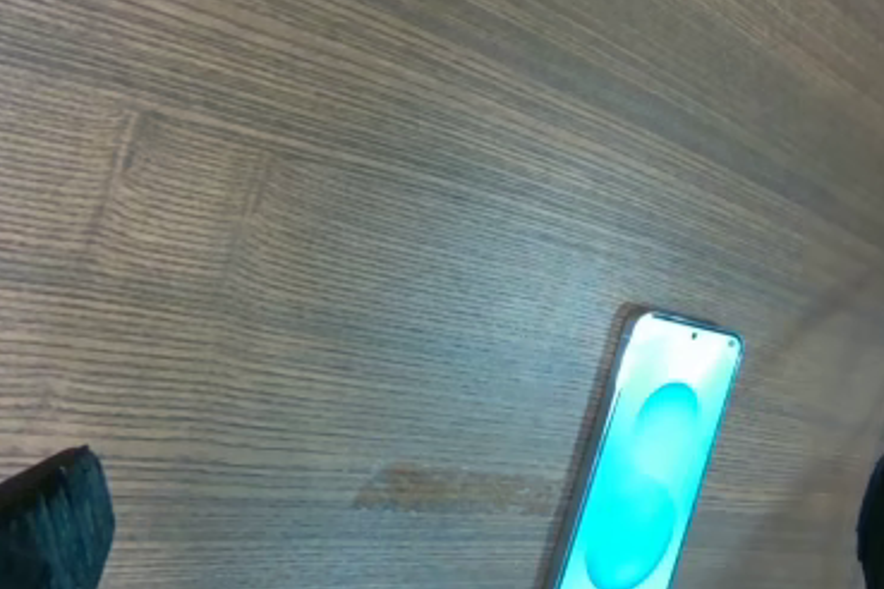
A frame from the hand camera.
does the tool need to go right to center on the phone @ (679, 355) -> Yep.
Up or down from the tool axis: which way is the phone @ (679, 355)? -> Down.
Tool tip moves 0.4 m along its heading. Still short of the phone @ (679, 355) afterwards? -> Nope.
